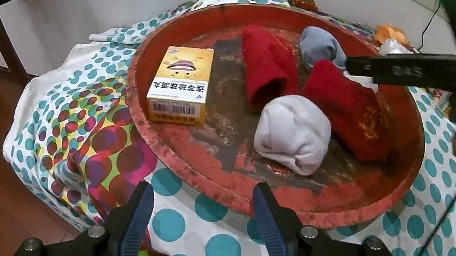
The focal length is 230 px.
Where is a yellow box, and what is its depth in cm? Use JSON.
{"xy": [177, 92], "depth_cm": 19.5}
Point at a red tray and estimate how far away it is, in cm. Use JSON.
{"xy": [215, 157], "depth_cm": 18.9}
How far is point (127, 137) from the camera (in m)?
0.202
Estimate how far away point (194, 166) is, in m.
0.183
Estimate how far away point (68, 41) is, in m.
0.799
